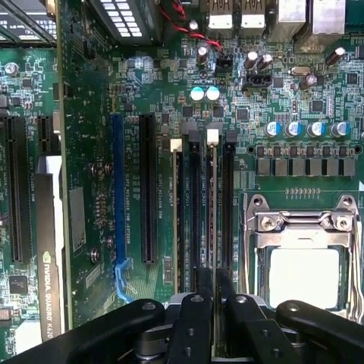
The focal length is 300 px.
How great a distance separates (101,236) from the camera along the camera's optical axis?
15.6 cm

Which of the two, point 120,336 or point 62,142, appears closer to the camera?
point 120,336

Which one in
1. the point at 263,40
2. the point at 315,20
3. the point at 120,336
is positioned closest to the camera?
the point at 120,336

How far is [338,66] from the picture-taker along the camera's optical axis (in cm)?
17.8

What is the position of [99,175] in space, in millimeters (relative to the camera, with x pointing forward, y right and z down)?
(154, -42, -3)

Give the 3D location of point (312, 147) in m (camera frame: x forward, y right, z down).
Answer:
(0.180, 0.080, -0.021)

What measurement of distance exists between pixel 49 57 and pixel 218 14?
0.105 m

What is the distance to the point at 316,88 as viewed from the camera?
0.180m

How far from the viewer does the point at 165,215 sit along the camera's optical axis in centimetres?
18.8

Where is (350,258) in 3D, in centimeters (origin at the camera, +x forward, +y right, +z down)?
(18.1, 10.5, 4.7)

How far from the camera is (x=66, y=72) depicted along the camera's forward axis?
0.118 meters

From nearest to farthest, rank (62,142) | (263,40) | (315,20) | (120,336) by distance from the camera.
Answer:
(120,336), (62,142), (315,20), (263,40)

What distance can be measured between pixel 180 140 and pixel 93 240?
0.069 m

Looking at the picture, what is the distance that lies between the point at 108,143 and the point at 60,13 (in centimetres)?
6.9

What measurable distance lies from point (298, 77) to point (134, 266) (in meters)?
0.156

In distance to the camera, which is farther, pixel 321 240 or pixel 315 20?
pixel 321 240

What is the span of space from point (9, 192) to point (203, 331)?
0.498 ft

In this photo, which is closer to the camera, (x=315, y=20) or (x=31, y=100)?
(x=315, y=20)

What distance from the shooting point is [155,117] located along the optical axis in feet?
0.597

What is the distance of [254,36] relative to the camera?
0.573ft

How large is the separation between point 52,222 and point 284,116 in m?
0.142

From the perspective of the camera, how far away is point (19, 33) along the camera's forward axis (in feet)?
0.550

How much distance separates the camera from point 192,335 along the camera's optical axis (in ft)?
0.273
